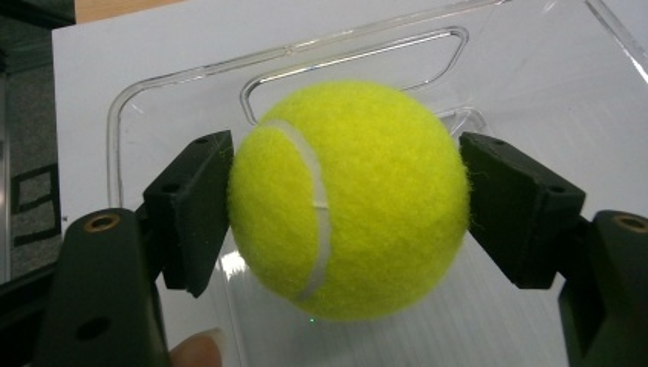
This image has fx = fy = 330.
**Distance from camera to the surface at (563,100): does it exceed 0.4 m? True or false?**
false

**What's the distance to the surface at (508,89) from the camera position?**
Approximately 0.185 m.

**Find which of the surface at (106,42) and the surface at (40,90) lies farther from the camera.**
The surface at (40,90) is the more distant one.

